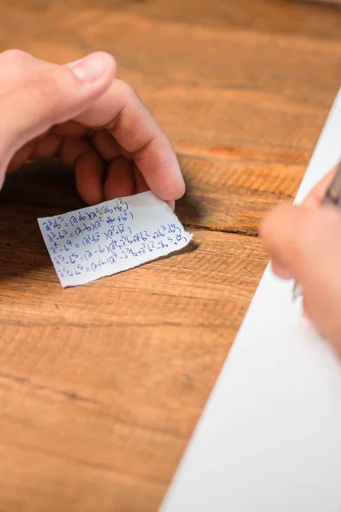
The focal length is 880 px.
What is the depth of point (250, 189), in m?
0.389
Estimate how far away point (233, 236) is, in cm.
36.9
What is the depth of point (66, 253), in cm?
35.7
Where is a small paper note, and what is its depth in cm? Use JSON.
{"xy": [111, 236], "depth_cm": 36.2}
